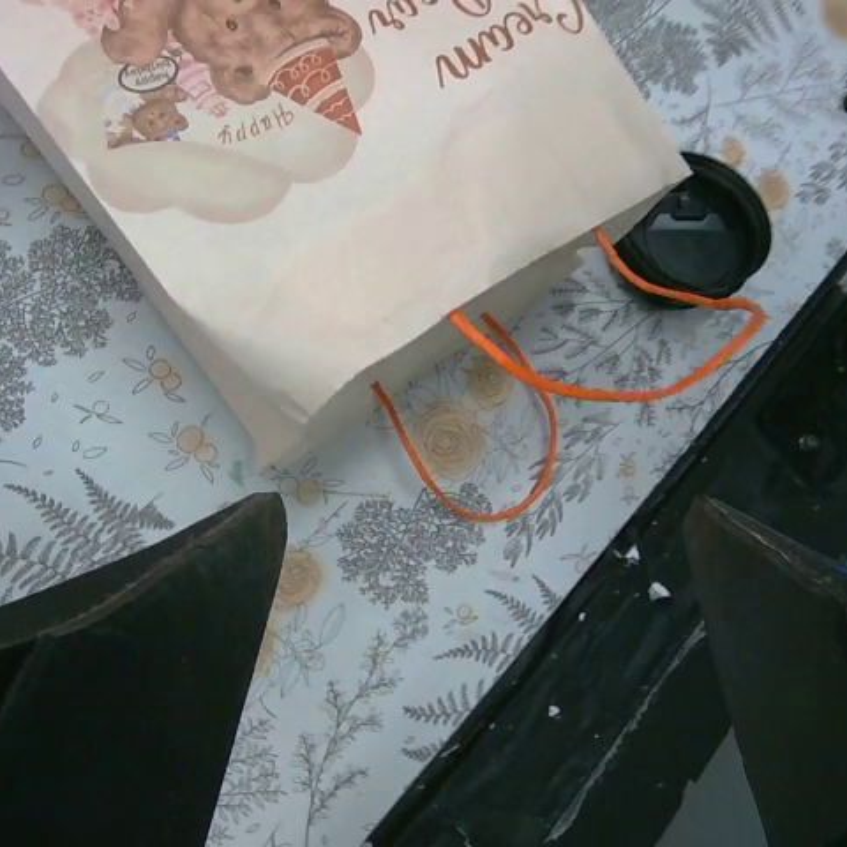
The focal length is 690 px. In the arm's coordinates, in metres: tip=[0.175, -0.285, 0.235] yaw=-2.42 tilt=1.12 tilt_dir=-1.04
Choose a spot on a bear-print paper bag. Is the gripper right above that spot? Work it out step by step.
Bear-print paper bag: at (316, 177)
Spot straight below the gripper: (333, 546)
Offset right in the image ~ -0.032 m
Offset up in the image ~ 0.121 m
Image right, in the arm's axes = (cos(yaw), sin(yaw)) = (cos(-2.42), sin(-2.42)) = (-0.751, -0.661)
Image up, in the arm's axes = (-sin(yaw), cos(yaw)) = (0.661, -0.751)
Move = offset right * image right + offset up * image up = -0.032 * (-0.751, -0.661) + 0.121 * (0.661, -0.751) = (0.104, -0.070) m
New position = tip + move = (0.175, -0.285) + (0.104, -0.070) = (0.279, -0.355) m
Distance to move = sqrt(0.104**2 + (-0.070)**2) = 0.125 m
Lined up (within 0.02 m)? 0.125 >= 0.02, so no
